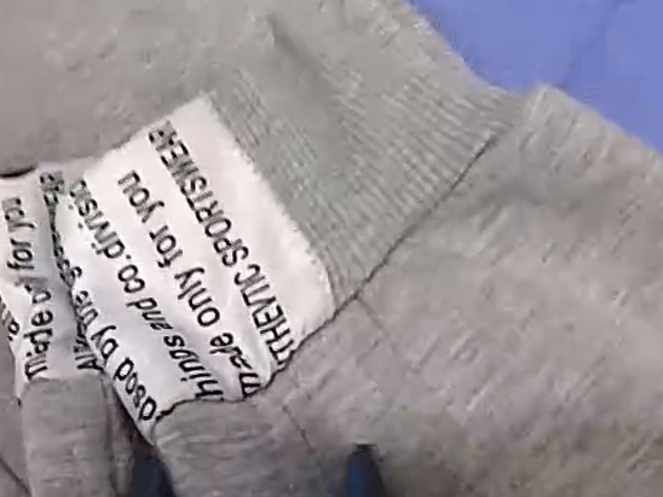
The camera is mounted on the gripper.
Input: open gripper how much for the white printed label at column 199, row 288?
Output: 6.3 centimetres
